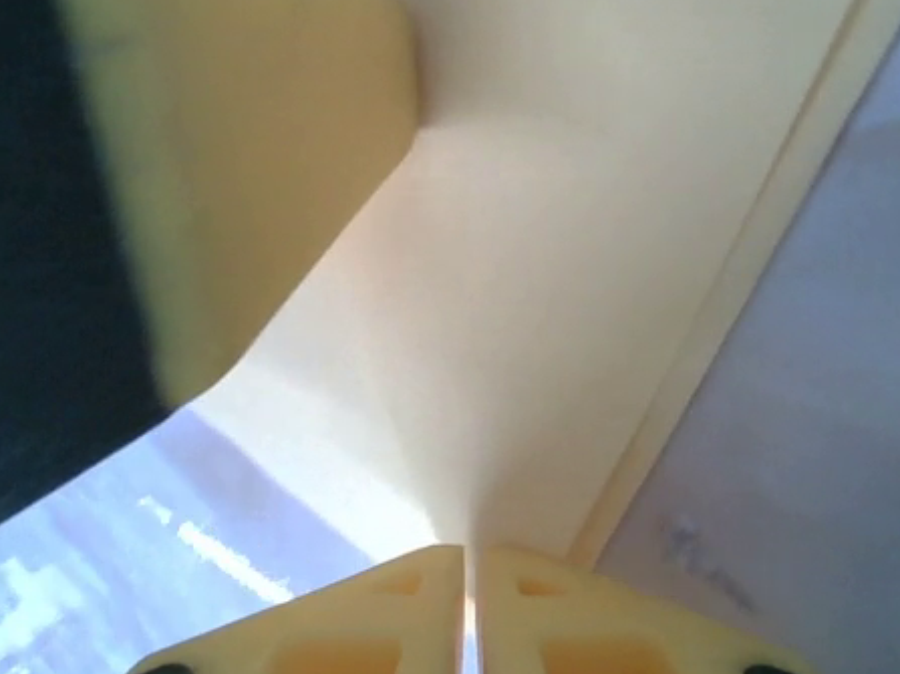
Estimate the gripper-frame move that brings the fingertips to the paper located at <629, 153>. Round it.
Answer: Approximately 1 centimetre to the right, 5 centimetres up and 0 centimetres forward.
